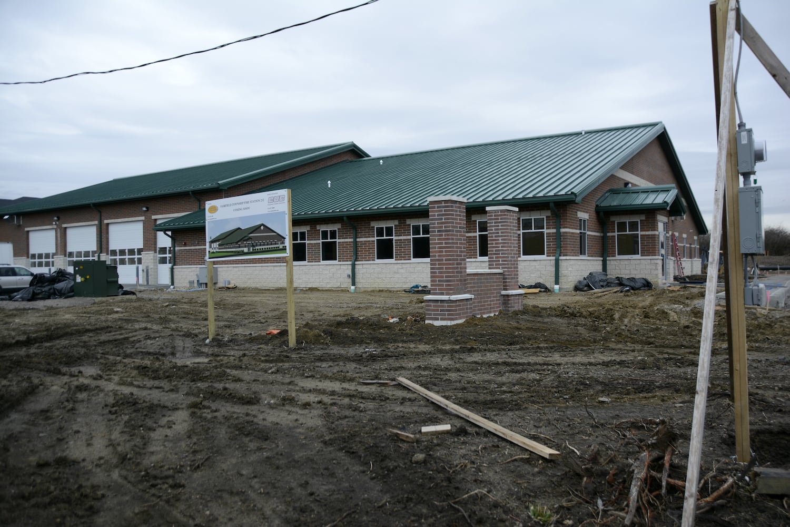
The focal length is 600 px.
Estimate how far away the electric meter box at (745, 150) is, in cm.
408.6
